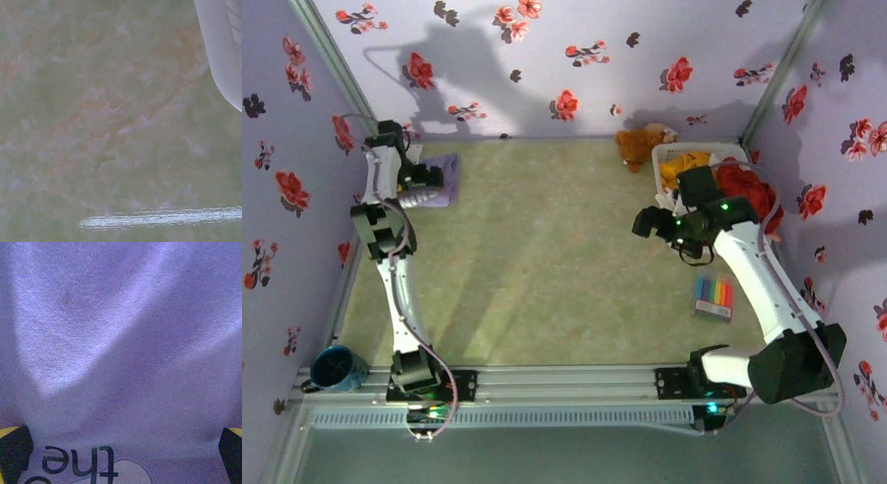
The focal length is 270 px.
For alignment with the white basket seen at <241, 76>, the direction of travel is right.
The gripper's remaining advance to be level with the white basket seen at <241, 76> is 7 centimetres.
For the fingers to point right at the white basket seen at <241, 76>, the wrist-cam view says move up.
